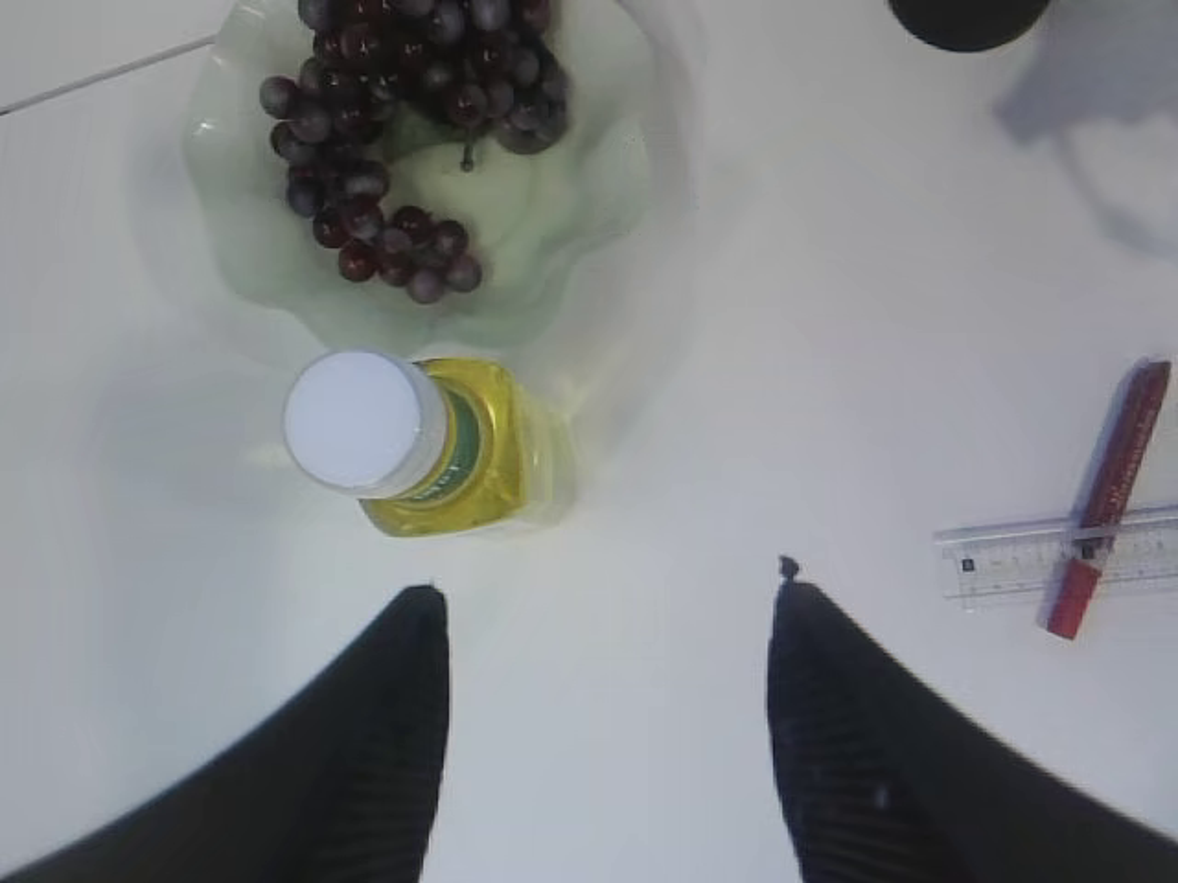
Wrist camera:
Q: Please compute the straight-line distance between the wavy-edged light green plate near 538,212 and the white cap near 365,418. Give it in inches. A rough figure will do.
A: ~10 inches
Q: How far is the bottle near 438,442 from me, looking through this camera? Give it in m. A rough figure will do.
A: It's about 0.25 metres away.
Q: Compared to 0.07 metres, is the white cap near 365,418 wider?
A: No.
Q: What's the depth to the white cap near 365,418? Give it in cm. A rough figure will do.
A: Maybe 24 centimetres.
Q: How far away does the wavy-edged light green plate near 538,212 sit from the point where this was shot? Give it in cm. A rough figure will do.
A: About 46 centimetres from the camera.
